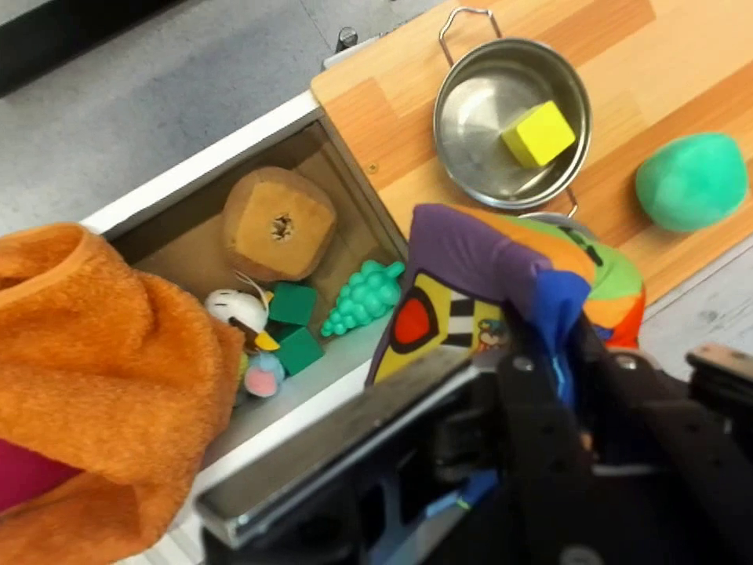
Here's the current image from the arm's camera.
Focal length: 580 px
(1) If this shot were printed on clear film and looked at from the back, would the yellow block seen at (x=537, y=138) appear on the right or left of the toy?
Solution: left
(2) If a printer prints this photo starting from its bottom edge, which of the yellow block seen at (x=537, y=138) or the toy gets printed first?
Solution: the toy
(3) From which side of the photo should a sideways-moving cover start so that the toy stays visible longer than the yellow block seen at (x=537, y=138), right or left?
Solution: right
